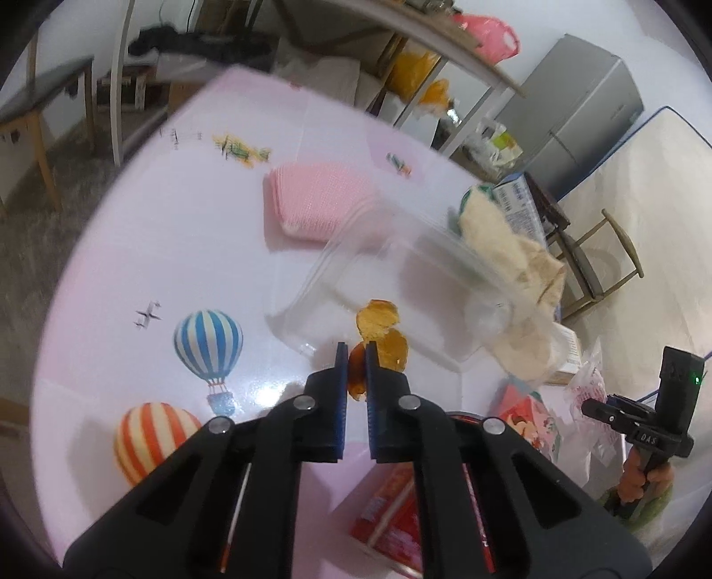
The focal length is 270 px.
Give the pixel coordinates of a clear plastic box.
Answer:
(401, 285)

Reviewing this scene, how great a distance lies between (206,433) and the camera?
0.201ft

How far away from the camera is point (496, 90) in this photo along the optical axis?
0.549 metres

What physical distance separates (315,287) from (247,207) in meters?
0.088

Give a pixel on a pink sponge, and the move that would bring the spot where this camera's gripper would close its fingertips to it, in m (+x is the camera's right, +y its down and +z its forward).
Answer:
(315, 201), offset (-0.032, -0.100, 0.077)

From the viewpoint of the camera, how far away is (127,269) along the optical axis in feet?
0.425

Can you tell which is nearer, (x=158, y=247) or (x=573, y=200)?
(x=158, y=247)

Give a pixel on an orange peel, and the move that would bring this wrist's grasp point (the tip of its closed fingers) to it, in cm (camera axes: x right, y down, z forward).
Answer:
(387, 348), offset (1.6, -0.3, 0.2)

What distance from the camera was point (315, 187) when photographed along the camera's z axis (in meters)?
0.218

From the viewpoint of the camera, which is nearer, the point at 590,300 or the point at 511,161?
the point at 590,300

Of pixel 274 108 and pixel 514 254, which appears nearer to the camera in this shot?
pixel 514 254

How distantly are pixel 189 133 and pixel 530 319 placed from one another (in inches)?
16.03

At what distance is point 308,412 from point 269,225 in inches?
6.47

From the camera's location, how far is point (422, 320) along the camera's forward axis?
0.226m

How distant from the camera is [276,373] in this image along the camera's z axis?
5.87 inches

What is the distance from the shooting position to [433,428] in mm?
67

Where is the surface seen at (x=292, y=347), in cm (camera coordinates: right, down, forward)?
(-4.0, 3.9, 16.2)

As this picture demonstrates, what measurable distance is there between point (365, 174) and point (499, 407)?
29.1 cm

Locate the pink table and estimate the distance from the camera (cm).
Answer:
(177,250), 15.6 cm

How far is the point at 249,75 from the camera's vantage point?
1.220 ft

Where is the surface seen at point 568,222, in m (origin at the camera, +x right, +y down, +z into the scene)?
(1.238, -0.360, 1.218)
